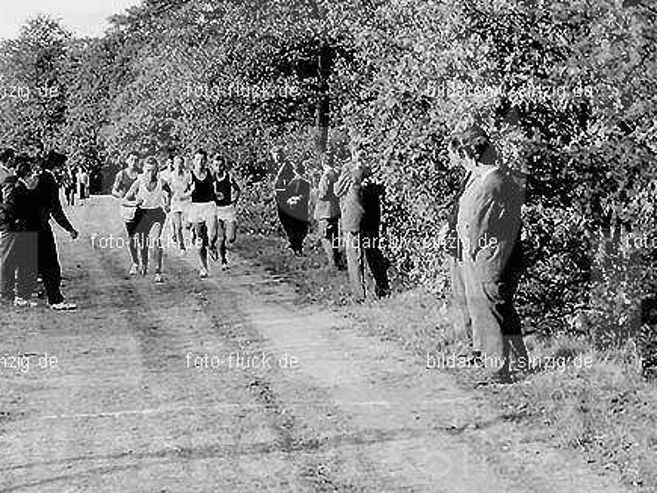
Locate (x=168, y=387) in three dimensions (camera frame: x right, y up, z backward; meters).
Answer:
(-1.33, -1.17, -9.84)

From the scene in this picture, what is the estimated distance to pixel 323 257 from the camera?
64.5 feet

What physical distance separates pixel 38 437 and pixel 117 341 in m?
3.91

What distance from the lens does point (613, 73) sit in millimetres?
8966

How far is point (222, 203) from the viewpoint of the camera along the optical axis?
18.5 meters

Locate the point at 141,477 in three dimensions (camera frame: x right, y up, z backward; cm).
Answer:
(-115, -142, -727)

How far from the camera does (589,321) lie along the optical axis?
10.7 metres

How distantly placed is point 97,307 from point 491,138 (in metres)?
6.24

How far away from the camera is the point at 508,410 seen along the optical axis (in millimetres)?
8671

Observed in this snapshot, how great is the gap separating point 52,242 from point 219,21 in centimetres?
1173

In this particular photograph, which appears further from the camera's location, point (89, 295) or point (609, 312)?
point (89, 295)

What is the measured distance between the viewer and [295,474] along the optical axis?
23.8ft

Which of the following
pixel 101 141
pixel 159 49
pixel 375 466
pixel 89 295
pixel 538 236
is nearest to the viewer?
pixel 375 466

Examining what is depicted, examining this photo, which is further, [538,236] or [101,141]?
[101,141]

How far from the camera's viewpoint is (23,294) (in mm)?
14946

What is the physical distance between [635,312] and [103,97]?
114ft

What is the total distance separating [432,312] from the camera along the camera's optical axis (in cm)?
1291

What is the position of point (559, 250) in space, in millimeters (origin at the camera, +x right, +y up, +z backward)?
(2132, -35, -10964)

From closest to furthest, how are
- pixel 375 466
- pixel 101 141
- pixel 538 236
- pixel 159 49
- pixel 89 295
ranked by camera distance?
pixel 375 466, pixel 538 236, pixel 89 295, pixel 159 49, pixel 101 141

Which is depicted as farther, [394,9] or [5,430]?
[394,9]

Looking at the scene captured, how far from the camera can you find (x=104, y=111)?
133 ft

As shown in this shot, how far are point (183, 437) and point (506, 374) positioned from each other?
2.80 m

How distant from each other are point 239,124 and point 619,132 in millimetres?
17059
